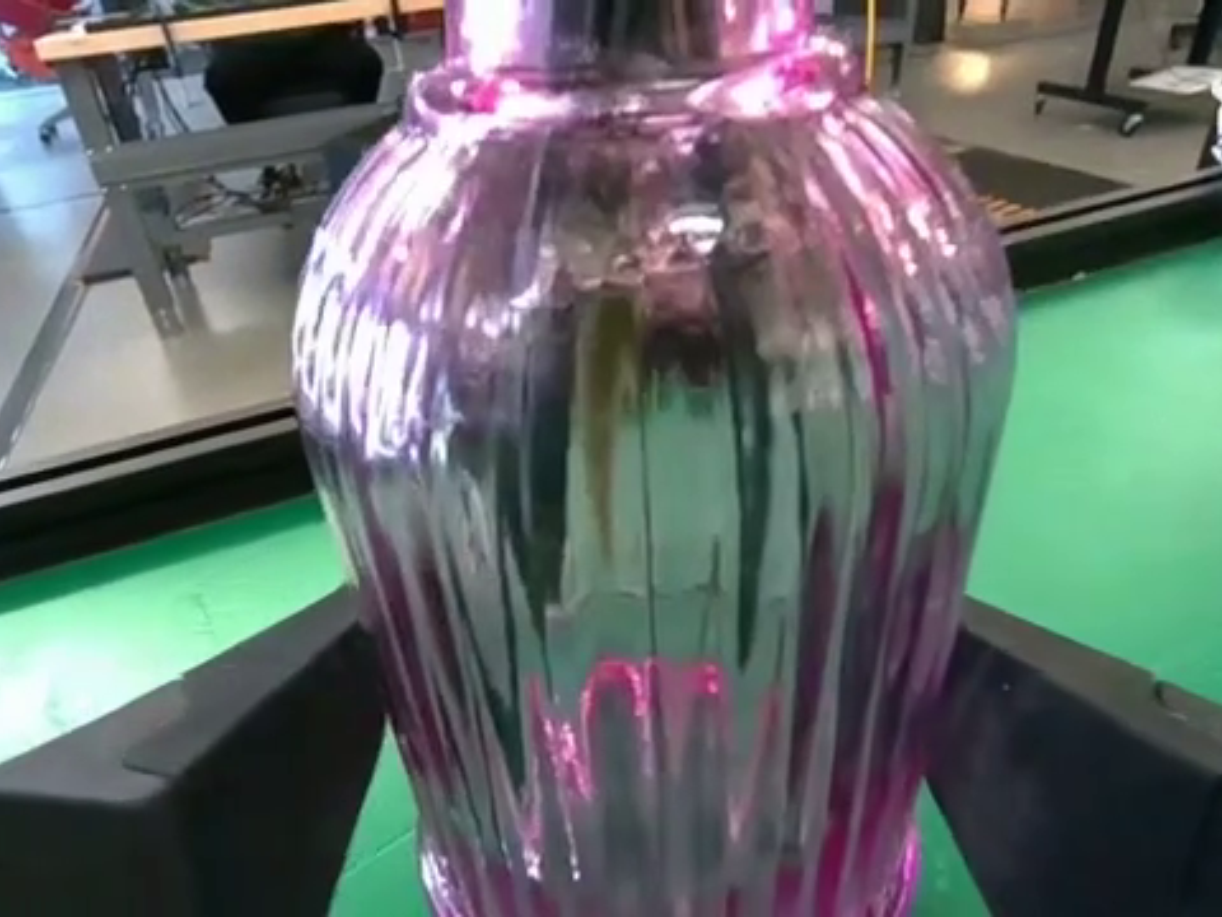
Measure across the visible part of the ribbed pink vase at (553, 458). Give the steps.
Real size ≈ 5.8 cm
Endpoints: (314, 458), (991, 458)
Apparent size = 991 − 314 = 677 px
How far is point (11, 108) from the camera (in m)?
4.819
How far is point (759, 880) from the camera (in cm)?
8.0
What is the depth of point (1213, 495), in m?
0.181
